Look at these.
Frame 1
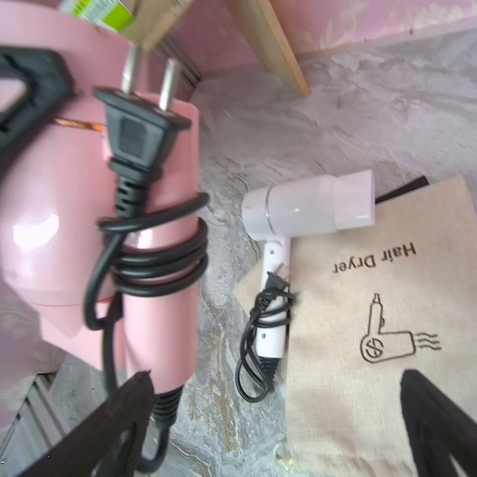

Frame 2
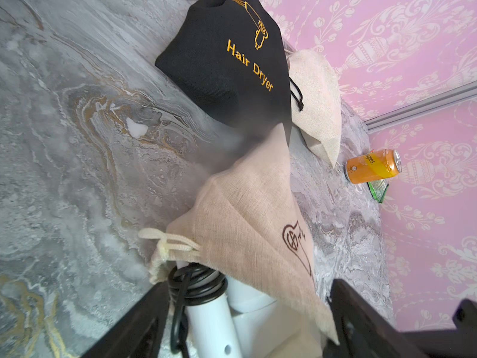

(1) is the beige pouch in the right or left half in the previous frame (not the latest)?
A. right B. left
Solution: A.
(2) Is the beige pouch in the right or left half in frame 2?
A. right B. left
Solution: A.
